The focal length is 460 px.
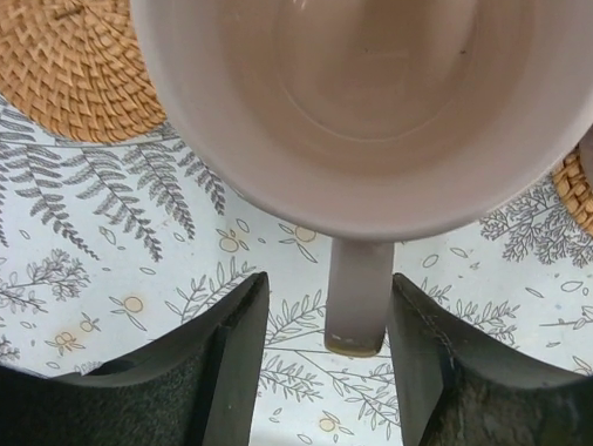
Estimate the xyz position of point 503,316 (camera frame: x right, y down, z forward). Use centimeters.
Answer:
(8.9, 4.0, 19.0)

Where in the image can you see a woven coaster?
(49,35)

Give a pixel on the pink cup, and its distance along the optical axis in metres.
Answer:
(382, 69), 0.163 metres

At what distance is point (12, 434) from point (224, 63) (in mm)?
81

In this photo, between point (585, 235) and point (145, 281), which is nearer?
point (585, 235)

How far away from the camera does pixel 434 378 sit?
81 mm

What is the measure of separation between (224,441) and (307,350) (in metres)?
0.12

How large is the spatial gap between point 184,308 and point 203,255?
0.092 ft

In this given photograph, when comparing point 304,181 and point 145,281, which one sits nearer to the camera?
point 304,181

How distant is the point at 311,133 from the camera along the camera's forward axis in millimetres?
157

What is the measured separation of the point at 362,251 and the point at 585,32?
0.06 meters

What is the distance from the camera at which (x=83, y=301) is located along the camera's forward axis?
218mm

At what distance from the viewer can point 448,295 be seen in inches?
7.52

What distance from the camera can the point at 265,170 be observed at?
9.4 cm

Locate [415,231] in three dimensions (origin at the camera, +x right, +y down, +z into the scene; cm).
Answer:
(2.3, 0.2, 8.8)

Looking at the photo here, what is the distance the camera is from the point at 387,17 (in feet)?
0.52

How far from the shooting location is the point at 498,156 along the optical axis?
8.9 cm

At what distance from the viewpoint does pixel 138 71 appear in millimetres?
179

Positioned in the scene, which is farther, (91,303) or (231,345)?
(91,303)
